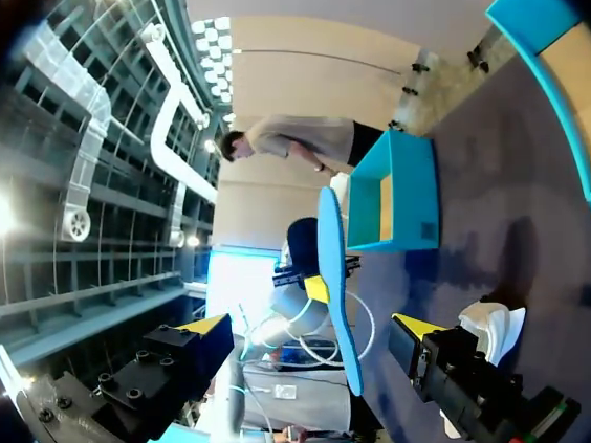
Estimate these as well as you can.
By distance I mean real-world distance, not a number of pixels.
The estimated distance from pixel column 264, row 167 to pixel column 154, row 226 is 15.3 ft.
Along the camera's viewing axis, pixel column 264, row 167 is 7.2 ft out.
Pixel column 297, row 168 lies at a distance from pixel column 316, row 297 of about 6.7 ft.
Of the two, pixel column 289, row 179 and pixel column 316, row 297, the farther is pixel column 289, row 179.
